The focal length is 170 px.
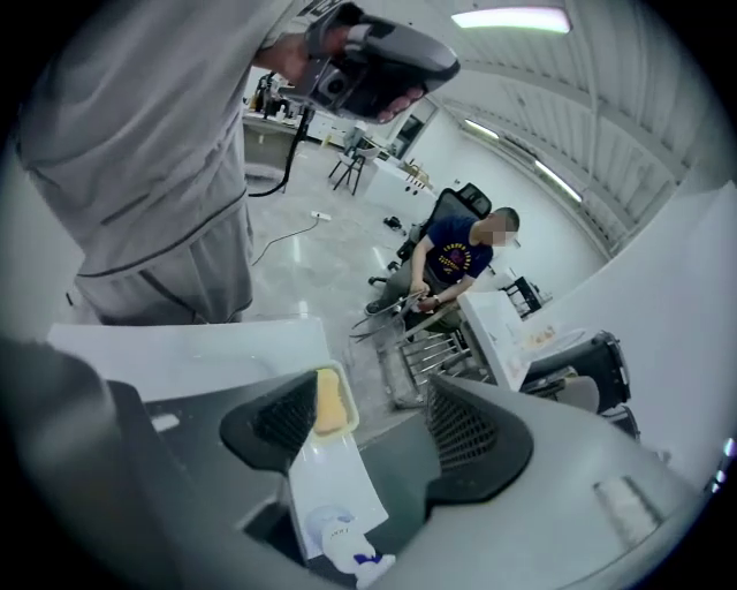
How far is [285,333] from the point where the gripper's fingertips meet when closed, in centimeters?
23.5

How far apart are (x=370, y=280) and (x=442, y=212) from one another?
88.0 cm

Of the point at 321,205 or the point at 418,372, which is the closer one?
the point at 418,372

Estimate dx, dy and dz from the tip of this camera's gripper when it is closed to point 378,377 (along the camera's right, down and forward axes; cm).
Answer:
(5.0, 57.9, 104.8)

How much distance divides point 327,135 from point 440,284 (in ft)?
16.074

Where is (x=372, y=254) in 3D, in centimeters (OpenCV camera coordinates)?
(0.3, -39.5, 193.3)

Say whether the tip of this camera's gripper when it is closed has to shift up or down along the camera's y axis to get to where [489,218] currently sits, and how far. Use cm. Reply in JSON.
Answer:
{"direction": "up", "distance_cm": 47.0}

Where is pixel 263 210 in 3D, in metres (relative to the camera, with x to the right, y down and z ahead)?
(-1.088, -0.784, 1.471)

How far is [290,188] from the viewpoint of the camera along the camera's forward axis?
1.895 metres

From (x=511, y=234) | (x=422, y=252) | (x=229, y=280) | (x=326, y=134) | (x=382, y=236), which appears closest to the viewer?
(x=229, y=280)

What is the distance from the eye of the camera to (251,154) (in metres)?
1.527

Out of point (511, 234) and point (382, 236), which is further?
point (382, 236)

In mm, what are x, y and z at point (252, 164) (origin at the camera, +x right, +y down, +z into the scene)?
(-1378, -1439, 1499)

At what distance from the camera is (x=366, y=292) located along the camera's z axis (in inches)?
61.40

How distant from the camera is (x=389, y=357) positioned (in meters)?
1.293

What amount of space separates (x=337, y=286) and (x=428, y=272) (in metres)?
0.738

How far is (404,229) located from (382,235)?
0.665m

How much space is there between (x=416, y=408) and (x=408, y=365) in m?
0.318

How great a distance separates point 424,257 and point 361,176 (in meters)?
2.401

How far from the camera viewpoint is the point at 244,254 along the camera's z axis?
34.0 cm

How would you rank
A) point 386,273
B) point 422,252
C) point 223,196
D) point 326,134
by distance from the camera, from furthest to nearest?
point 326,134 > point 386,273 > point 422,252 > point 223,196

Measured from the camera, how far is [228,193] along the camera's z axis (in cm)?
22.8

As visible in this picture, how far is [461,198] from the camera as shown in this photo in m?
1.276

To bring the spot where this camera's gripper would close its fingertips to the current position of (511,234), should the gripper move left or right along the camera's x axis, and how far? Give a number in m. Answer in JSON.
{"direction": "right", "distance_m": 0.810}

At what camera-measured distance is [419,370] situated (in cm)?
120.8

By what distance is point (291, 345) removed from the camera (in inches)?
11.10

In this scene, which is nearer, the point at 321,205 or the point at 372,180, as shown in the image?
the point at 321,205
